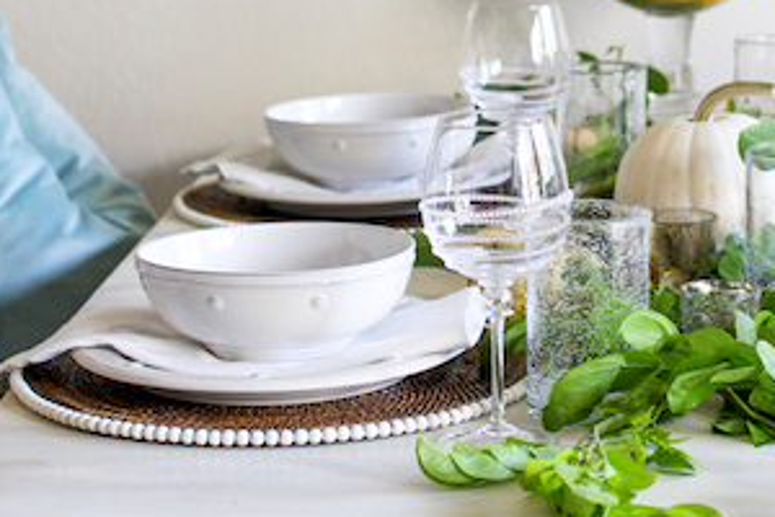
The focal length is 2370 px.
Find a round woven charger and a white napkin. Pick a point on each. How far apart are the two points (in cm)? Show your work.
Round woven charger: at (259, 425), depth ≈ 164.0 cm
White napkin: at (195, 358), depth ≈ 171.4 cm
Offset in the image plane ≈ 7.2 cm
Depth offset = 171.4 - 164.0 = 7.4 cm
Straight-line distance = sqrt(offset in the image plane^2 + depth offset^2) = sqrt(7.2^2 + 7.4^2) = 10.3 cm
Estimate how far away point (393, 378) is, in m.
1.709
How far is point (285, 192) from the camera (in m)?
2.252
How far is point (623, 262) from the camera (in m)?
1.725
